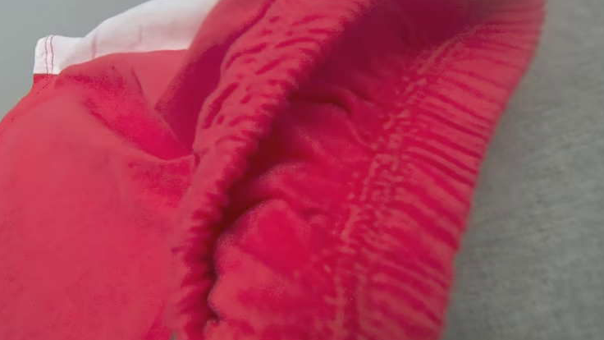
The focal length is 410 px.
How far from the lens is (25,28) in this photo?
0.54 metres

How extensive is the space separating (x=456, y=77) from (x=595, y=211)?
3.6cm

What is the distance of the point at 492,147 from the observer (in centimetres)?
9.2

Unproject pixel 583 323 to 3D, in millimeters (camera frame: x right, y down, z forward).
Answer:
(48, 26, 75)

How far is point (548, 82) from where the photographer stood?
98 mm

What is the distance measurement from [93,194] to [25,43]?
0.60 metres

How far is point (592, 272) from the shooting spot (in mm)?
78

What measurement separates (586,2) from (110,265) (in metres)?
0.14

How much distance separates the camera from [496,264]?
0.09 metres

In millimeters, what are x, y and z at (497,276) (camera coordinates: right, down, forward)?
(37, 20, 84)

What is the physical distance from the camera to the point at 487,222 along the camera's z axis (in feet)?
0.29

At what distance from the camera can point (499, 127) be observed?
92 millimetres

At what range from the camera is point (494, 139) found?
9.2 cm

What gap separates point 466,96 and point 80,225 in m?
0.11

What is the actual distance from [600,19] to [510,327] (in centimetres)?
7.8

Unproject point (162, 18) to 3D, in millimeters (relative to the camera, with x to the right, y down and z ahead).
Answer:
(-56, -61, 154)

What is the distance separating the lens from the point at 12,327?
0.11 m

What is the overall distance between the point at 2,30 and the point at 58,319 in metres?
0.62
